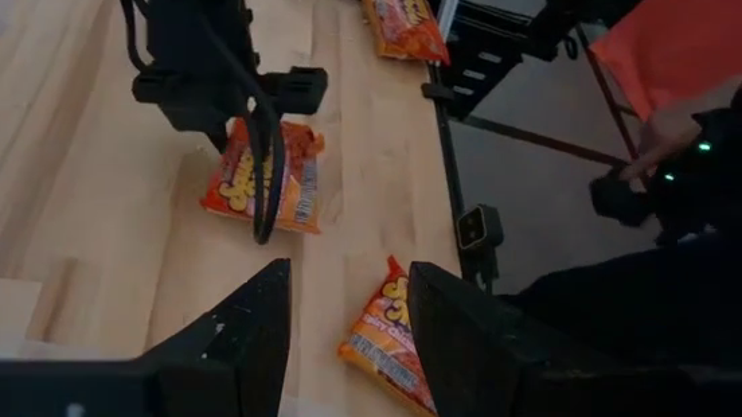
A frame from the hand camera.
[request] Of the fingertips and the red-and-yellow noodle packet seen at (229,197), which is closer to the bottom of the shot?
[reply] the fingertips
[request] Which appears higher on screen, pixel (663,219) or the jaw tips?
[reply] pixel (663,219)
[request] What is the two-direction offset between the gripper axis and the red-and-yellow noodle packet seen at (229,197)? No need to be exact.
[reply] left 0.10 m, down 0.08 m
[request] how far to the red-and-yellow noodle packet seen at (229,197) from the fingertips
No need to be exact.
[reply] 0.34 m
